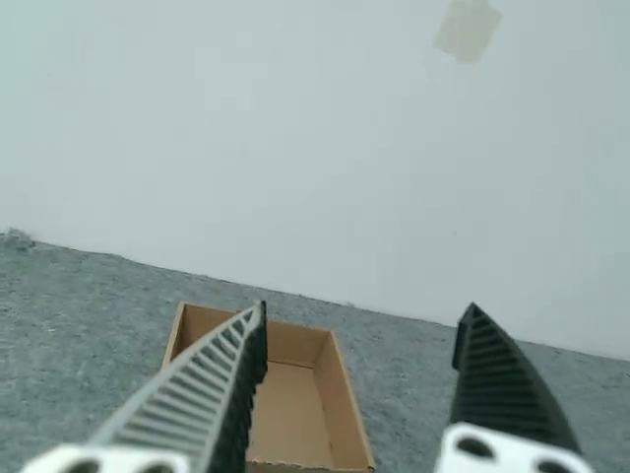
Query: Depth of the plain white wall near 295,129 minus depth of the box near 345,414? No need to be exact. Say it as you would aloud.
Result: one hundred thirty-three millimetres
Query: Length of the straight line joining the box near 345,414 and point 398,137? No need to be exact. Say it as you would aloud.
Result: three hundred eleven millimetres
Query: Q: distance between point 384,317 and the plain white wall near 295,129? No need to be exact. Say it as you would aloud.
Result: two hundred eighty-three millimetres
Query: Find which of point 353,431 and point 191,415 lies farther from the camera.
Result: point 353,431
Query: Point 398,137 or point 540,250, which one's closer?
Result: point 398,137
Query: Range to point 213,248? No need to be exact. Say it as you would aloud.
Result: five hundred forty-nine millimetres
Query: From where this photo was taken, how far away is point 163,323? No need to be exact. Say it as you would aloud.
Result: four hundred fifty-four millimetres
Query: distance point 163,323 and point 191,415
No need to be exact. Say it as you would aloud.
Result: three hundred ninety-five millimetres
